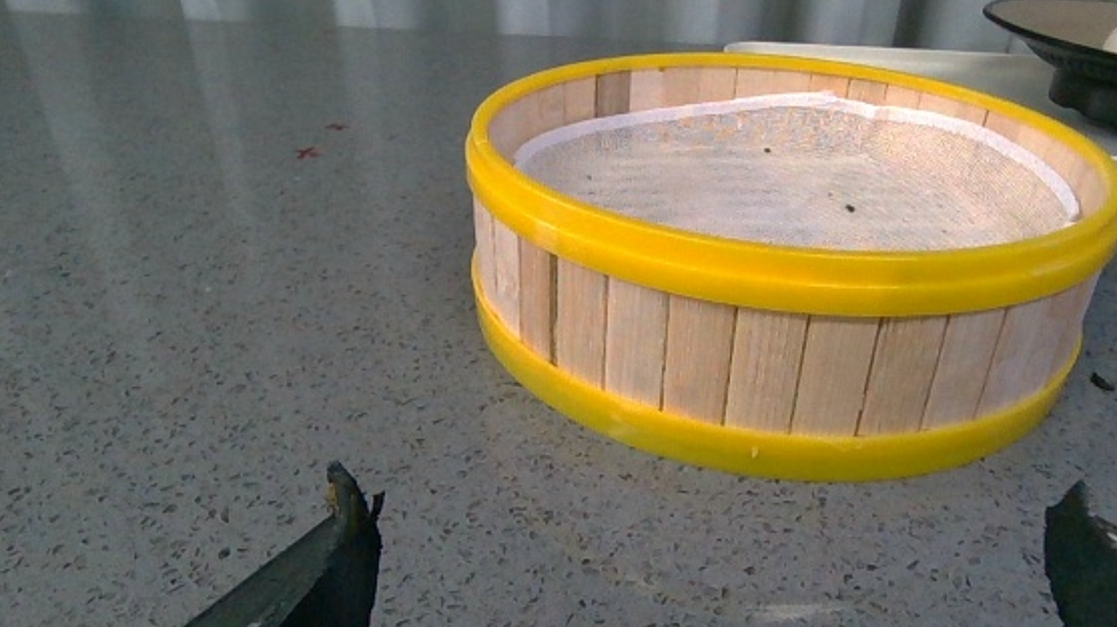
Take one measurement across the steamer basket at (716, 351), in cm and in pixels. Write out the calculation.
Physical span ≈ 18.1 cm
Edge pixels: (476, 227), (1086, 306)
Span in the image = √((1086 − 476)² + (306 − 227)²) = 615 px
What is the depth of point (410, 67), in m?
0.614
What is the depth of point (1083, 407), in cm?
26.0
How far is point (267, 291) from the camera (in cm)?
29.9
